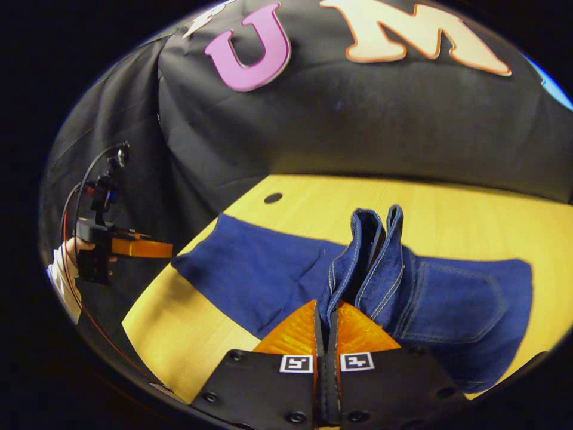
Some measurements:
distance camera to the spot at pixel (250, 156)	57.8 cm.
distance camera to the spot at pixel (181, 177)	76.1 cm.
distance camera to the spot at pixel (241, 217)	45.3 cm.
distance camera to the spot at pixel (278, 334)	8.7 cm.
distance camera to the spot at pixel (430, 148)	27.3 cm.
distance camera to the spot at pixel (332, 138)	39.2 cm.
